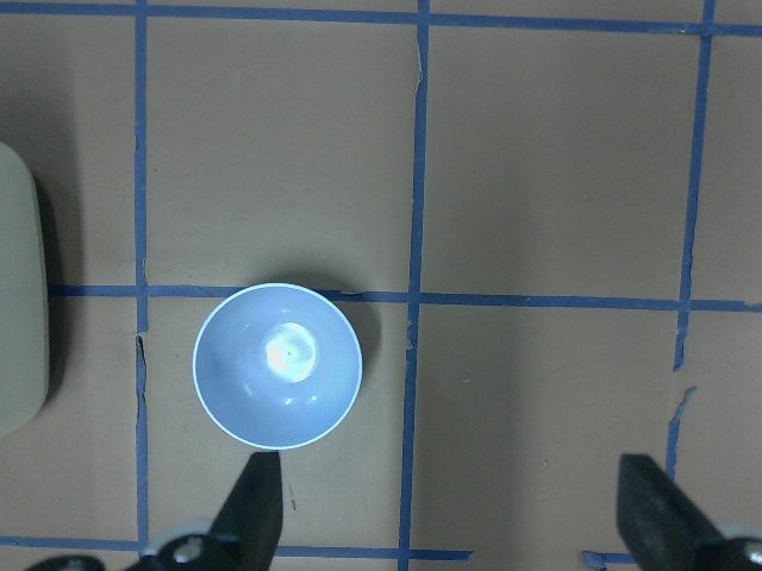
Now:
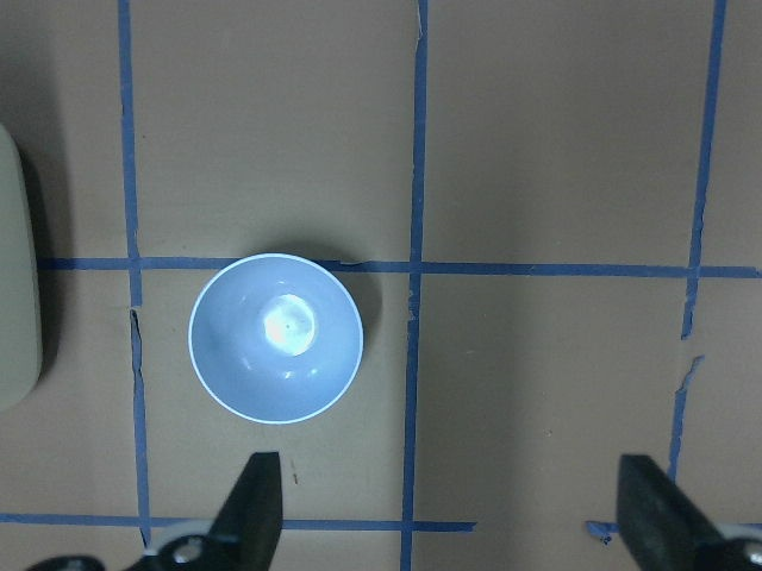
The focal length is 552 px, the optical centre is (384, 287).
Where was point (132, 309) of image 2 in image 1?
[138, 335]
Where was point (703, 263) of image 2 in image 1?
[693, 297]
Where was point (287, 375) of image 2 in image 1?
[288, 401]
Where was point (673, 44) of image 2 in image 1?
[661, 88]
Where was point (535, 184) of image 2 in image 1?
[530, 219]
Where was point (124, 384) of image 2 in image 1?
[128, 409]
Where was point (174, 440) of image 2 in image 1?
[175, 465]
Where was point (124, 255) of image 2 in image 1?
[132, 282]
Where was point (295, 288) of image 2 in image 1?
[297, 316]
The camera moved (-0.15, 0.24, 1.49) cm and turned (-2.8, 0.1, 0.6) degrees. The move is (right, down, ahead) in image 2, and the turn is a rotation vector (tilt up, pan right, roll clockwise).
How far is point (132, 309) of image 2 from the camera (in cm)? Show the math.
Same point in image 1: (138, 335)
Lens distortion: small
Without the rotation = (138, 335) rotated by (2.8, -0.1, -0.6) degrees = (138, 311)
Parallax in x = 138 - 132 = 6 px, too small to triangulate
Estimated depth ≈ 48.5 cm
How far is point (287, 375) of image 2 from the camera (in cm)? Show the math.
Same point in image 1: (288, 401)
Lens distortion: small
Without the rotation = (288, 401) rotated by (2.8, -0.1, -0.6) degrees = (289, 374)
Parallax in x = 289 - 287 = 2 px, too small to triangulate
Estimated depth ≈ 48.0 cm
